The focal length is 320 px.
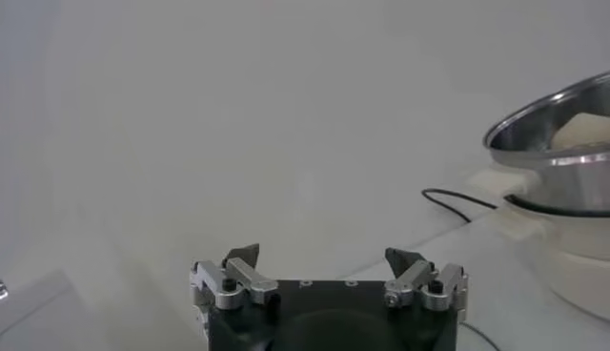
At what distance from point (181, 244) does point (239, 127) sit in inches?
10.27

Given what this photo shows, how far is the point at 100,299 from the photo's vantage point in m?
0.627

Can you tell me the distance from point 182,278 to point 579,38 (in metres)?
0.913

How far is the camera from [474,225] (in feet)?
2.196

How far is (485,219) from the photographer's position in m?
0.674

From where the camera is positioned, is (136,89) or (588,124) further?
(136,89)

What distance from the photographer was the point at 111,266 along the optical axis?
0.619 metres

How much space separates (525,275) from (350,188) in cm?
32.2

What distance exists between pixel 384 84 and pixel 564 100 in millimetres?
283

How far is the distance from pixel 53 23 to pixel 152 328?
601 mm

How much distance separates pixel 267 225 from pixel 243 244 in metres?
0.063

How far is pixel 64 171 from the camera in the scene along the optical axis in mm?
582

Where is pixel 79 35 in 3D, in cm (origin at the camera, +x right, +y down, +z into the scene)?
(-39.8, -25.5, 54.9)

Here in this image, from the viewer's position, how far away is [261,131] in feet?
1.992

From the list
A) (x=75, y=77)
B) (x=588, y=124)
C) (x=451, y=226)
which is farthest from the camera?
(x=451, y=226)

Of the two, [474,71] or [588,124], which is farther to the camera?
[474,71]

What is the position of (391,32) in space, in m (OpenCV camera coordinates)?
(0.164, -0.281, 0.595)

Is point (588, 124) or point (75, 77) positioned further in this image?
point (75, 77)

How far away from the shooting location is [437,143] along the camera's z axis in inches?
25.20

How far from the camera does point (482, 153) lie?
2.116 feet

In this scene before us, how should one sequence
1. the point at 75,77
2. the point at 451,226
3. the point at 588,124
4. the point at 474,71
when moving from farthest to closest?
1. the point at 451,226
2. the point at 474,71
3. the point at 75,77
4. the point at 588,124

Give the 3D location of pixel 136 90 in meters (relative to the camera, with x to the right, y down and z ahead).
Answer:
(-0.308, -0.166, 0.572)

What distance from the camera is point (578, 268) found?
33.8 cm
